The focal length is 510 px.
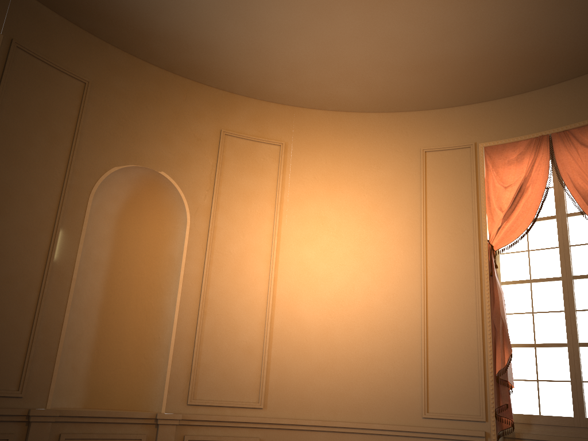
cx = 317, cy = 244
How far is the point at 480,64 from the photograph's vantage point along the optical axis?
194 inches

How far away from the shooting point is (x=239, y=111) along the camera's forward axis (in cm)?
561

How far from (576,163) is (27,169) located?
16.0 ft

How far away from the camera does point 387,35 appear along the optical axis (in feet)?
15.1

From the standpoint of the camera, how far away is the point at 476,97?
215 inches

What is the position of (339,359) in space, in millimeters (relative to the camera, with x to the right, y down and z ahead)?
(214, 1147, 5047)

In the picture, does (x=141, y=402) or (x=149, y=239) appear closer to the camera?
(x=141, y=402)

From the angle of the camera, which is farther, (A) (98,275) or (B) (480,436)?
(A) (98,275)

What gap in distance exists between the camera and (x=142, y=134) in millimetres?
4999

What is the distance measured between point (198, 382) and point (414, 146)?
335cm

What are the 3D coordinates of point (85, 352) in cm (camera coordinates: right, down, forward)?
(-213, 100, 467)

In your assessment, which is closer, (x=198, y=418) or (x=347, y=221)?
(x=198, y=418)

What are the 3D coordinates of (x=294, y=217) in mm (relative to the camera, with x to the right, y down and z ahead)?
(-242, -285, 5440)

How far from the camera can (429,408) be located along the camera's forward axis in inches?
189

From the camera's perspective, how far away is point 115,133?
4.82 meters

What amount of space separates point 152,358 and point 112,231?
1.32 meters

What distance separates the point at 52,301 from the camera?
4178 mm

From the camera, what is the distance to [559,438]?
444 centimetres

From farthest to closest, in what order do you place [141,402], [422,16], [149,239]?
1. [149,239]
2. [141,402]
3. [422,16]

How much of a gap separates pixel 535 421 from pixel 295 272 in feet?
8.67

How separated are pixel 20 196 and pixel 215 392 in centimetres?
238

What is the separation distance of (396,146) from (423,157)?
33 cm

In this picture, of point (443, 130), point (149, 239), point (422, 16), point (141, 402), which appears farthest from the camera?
point (443, 130)
